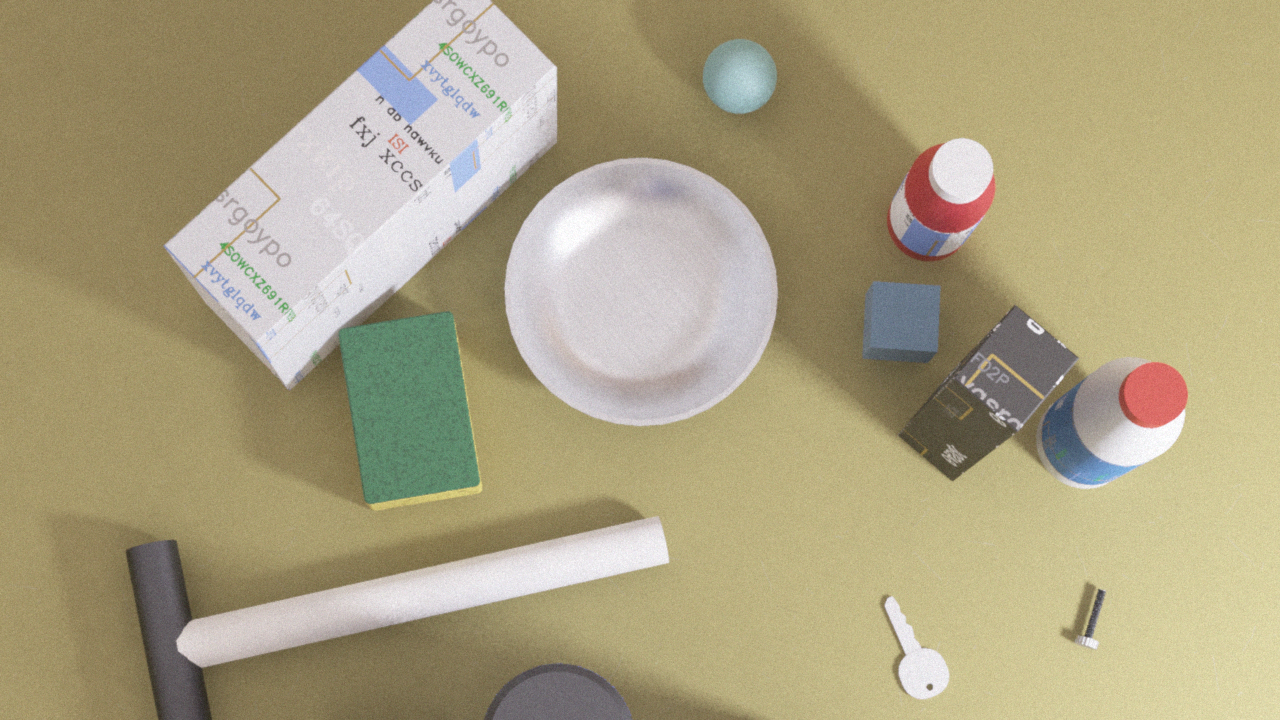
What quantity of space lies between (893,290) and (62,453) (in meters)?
0.446

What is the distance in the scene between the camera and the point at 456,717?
1302 millimetres

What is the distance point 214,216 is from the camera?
1.193m

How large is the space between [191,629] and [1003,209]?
0.486m

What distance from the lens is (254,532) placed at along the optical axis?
131.4cm

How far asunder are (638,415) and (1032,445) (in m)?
0.213

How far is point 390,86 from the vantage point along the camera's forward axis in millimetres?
1207

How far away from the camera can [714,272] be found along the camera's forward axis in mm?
1339

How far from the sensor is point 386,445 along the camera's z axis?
1.287 m

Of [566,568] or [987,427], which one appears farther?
[566,568]

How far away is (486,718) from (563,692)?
3.9 cm

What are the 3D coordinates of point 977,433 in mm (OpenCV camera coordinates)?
(162, 35, 1198)

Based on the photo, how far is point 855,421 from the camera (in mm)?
1334

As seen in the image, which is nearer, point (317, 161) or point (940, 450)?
point (317, 161)

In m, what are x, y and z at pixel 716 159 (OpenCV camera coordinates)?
(0.041, -0.109, 1.356)

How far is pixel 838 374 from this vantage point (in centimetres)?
133.8

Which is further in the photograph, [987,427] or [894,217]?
[894,217]
